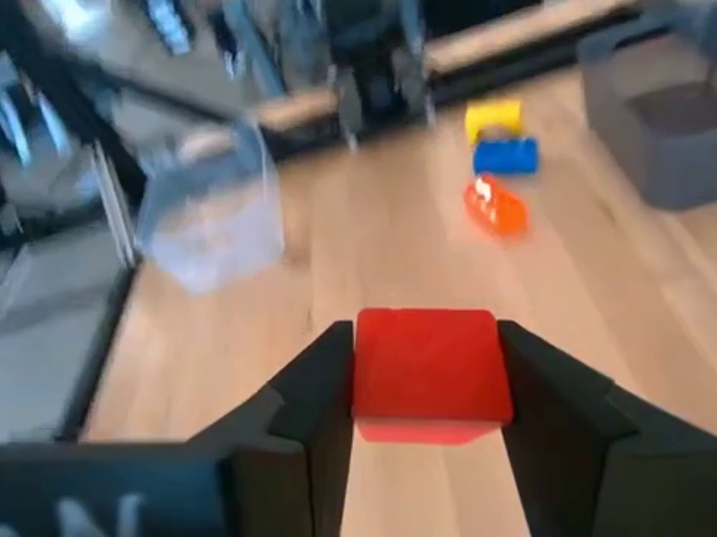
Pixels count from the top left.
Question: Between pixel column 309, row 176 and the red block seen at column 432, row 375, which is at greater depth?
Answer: Pixel column 309, row 176

